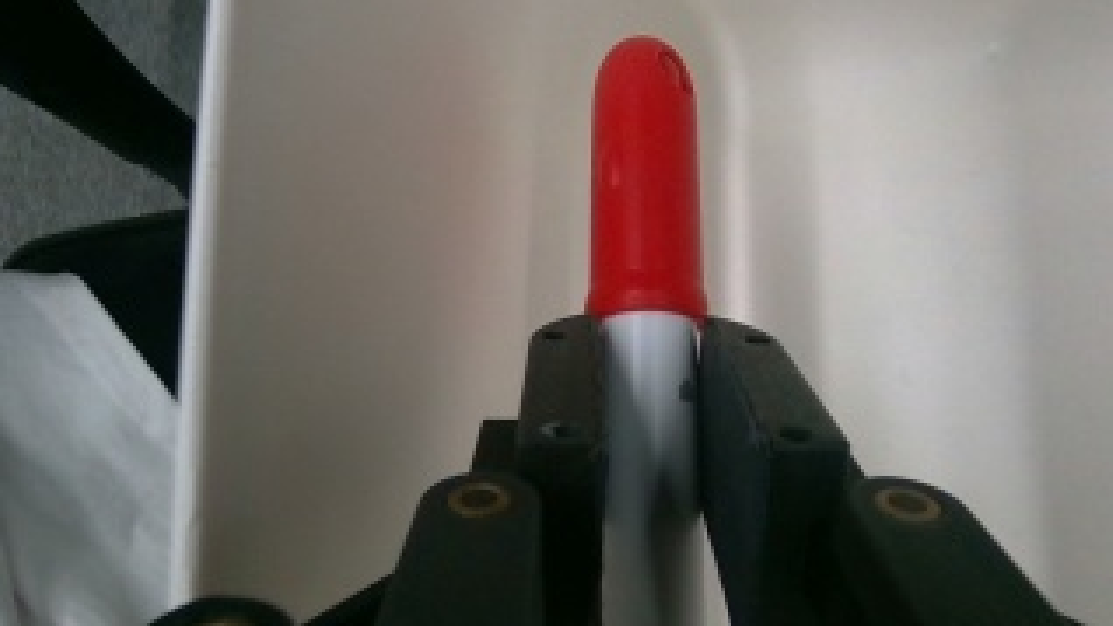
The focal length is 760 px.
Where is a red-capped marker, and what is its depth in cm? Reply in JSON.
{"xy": [645, 218], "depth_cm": 11.3}
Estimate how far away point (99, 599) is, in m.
0.311
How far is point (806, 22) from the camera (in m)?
0.184
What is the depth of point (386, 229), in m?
0.093
